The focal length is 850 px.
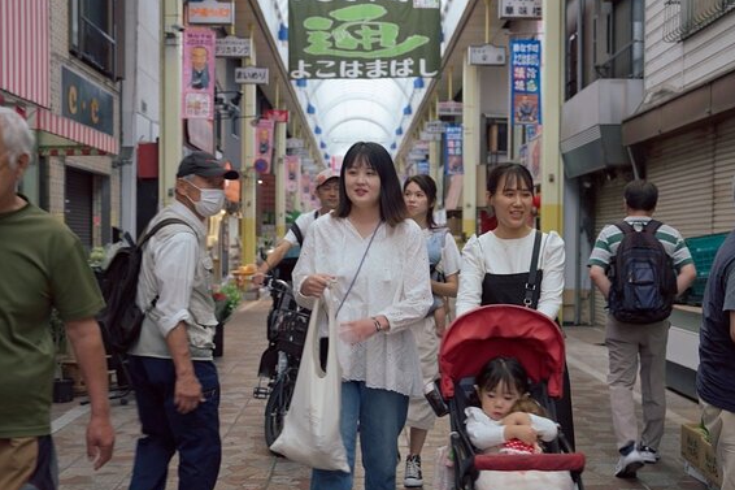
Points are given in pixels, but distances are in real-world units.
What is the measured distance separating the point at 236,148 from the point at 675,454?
22.9 meters

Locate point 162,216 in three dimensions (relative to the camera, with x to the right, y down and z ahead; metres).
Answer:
(-0.96, -0.13, 4.03)

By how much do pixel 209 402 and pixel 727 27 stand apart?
25.9ft

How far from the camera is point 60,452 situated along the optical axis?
625 cm

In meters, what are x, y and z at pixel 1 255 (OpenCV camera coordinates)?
(-1.10, 0.03, 2.57)

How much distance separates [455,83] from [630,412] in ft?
87.0

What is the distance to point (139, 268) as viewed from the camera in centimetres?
402

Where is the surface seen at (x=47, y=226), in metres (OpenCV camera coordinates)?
(-0.99, -0.06, 2.65)

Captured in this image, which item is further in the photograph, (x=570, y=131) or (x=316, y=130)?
(x=316, y=130)

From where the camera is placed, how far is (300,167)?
45576 mm

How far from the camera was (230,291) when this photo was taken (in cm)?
1129

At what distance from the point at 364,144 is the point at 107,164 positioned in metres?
11.3

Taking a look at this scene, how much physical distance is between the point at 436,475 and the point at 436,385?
1.78ft

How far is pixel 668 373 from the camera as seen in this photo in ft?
28.4

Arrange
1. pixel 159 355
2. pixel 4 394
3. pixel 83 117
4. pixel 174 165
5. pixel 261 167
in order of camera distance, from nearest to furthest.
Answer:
1. pixel 4 394
2. pixel 159 355
3. pixel 83 117
4. pixel 174 165
5. pixel 261 167

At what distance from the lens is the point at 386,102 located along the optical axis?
2248 inches

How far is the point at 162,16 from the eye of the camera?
16.0m

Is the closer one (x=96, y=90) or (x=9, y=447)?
(x=9, y=447)

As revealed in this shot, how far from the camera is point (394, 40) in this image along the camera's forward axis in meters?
17.7

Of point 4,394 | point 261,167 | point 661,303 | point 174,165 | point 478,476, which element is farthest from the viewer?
point 261,167

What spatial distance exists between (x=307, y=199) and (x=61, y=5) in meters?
42.9

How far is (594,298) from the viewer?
15.3 metres
